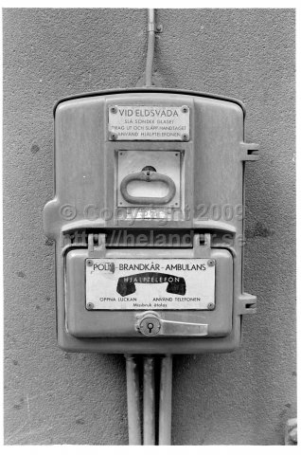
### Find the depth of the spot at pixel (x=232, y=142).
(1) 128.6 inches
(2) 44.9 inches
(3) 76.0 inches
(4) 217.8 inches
2

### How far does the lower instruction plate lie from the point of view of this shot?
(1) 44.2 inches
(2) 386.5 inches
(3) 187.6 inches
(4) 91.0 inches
1

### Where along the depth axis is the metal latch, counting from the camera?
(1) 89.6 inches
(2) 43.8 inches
2

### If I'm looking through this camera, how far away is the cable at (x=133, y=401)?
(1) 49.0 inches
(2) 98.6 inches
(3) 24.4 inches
1

